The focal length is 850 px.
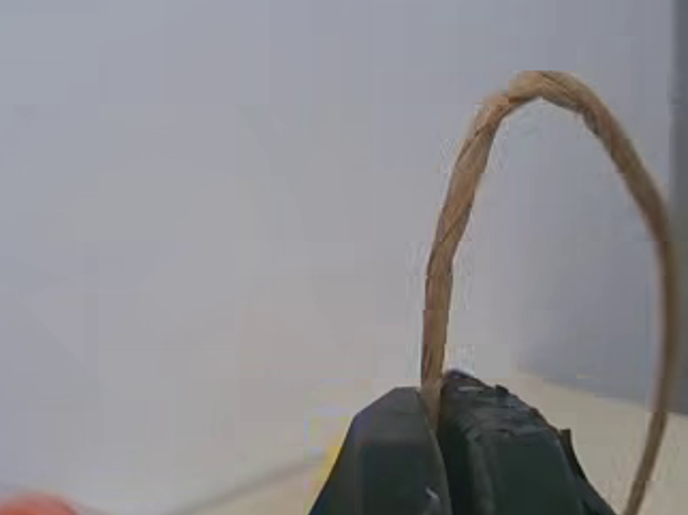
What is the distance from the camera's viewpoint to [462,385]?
0.094 m

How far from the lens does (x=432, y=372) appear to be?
0.119 m

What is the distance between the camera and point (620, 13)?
0.862 m

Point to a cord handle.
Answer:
(445, 238)

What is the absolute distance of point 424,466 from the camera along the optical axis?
0.239 ft
